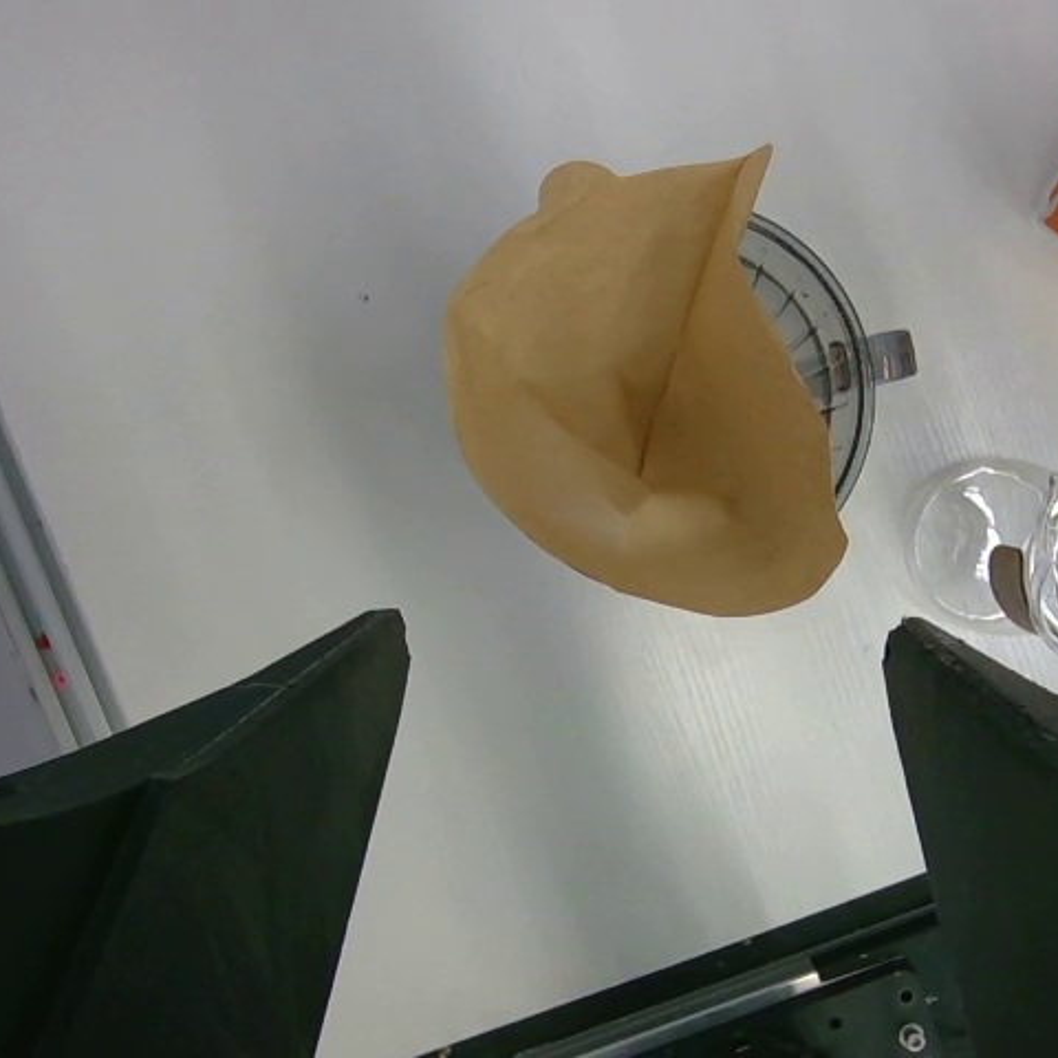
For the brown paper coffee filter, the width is 0.080 metres.
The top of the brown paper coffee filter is 0.240 metres above the tabletop.
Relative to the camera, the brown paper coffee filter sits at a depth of 0.265 metres.
